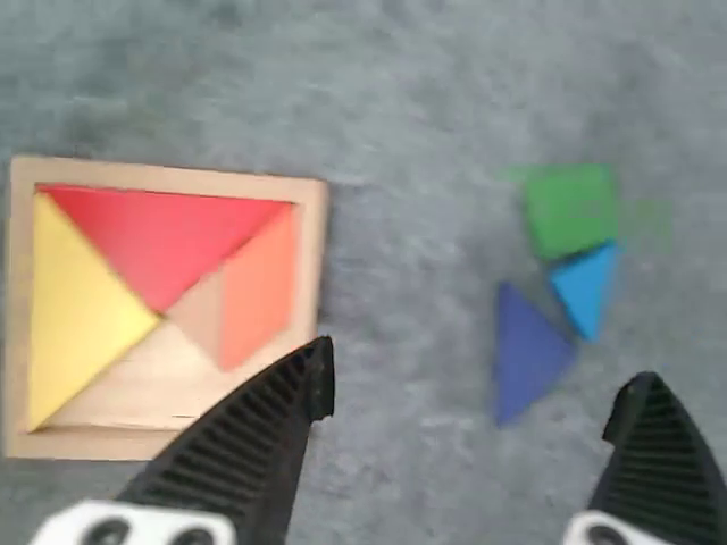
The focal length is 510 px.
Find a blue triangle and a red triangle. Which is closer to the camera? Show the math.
Blue triangle: at (536, 354), depth: about 22.4 cm
Red triangle: at (163, 239), depth: about 20.3 cm
Compare the depths: 20.3 < 22.4
Closer to the camera: red triangle
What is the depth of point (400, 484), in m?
0.234
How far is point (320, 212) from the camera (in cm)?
21.0
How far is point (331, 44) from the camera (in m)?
0.209
